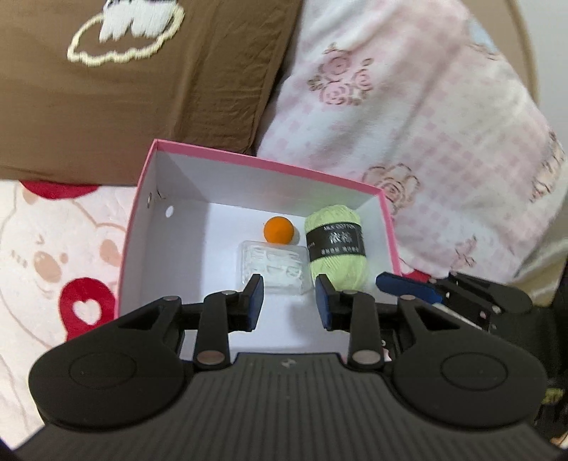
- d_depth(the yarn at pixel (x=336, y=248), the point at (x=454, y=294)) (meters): 0.141
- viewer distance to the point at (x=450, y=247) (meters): 0.392
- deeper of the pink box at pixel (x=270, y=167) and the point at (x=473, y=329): pink box at pixel (x=270, y=167)
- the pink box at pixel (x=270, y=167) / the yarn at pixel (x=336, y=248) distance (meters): 0.122
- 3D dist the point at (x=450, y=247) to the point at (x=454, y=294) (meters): 0.268
